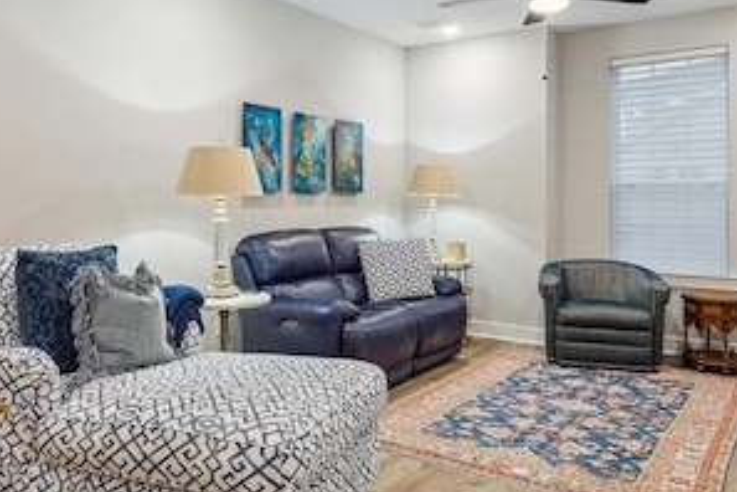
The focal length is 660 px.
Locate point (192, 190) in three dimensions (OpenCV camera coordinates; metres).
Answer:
(-0.97, -0.30, 3.52)

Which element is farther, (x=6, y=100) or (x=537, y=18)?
(x=537, y=18)

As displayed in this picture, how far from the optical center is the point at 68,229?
3316mm

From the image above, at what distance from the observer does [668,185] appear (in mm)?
5466

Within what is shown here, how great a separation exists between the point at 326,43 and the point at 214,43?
50.4 inches

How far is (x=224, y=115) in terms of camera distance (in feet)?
14.2

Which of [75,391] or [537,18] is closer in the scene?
[75,391]

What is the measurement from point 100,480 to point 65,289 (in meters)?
0.82

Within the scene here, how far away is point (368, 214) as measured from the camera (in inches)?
230

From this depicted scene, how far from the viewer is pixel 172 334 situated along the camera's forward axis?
9.51 ft

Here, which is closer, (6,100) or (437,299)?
(6,100)

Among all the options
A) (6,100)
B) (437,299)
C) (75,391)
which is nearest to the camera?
(75,391)

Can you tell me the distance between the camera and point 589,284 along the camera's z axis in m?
5.27

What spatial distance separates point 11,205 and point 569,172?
4.45 metres

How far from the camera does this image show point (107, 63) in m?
3.51

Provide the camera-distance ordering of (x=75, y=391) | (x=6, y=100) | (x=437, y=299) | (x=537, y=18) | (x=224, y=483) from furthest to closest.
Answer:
(x=437, y=299) → (x=537, y=18) → (x=6, y=100) → (x=75, y=391) → (x=224, y=483)

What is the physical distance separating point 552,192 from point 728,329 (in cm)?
168

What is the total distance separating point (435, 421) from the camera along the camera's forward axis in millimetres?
3653

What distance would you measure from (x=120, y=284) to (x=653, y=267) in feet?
14.5

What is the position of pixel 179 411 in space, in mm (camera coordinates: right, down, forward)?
(-586, 505, 2001)

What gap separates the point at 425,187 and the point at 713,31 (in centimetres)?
245

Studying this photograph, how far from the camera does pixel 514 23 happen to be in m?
5.44

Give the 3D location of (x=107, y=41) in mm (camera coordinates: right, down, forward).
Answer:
(-1442, -1125, 3508)
